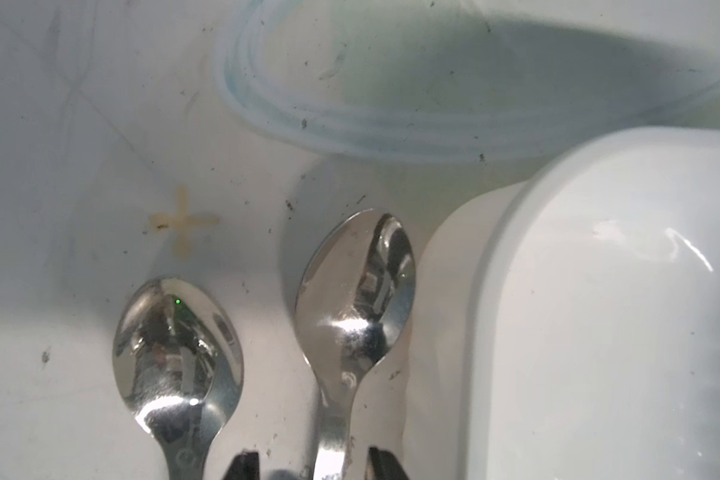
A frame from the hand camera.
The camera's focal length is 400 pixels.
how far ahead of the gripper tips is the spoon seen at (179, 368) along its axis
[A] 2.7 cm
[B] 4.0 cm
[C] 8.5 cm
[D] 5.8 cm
[B] 4.0 cm
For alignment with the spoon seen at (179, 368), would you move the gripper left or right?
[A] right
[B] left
[B] left
